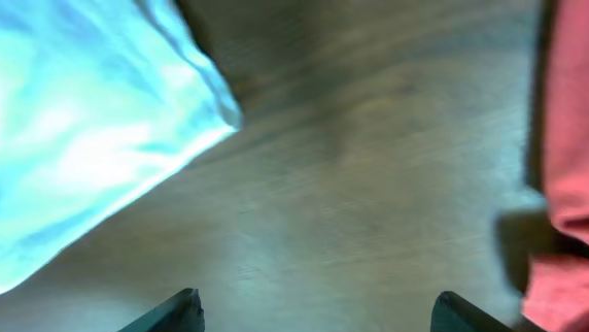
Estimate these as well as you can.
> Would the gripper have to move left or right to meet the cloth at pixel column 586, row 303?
right
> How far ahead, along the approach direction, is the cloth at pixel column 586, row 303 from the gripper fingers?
1.0 in
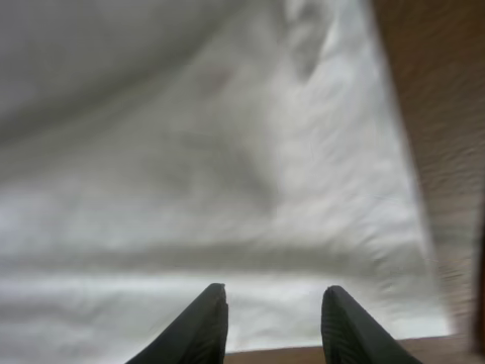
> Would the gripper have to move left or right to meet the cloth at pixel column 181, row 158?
left
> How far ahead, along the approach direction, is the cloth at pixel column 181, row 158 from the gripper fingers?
2.0 in
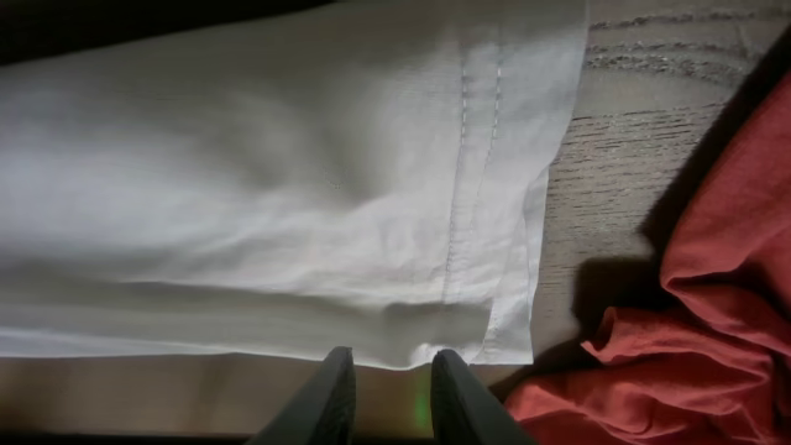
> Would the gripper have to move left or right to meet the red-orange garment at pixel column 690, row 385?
right
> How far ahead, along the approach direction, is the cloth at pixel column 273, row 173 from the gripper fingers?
1.5 in
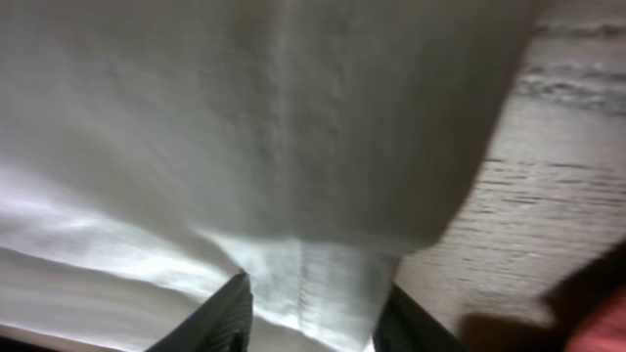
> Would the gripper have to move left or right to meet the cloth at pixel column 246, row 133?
left
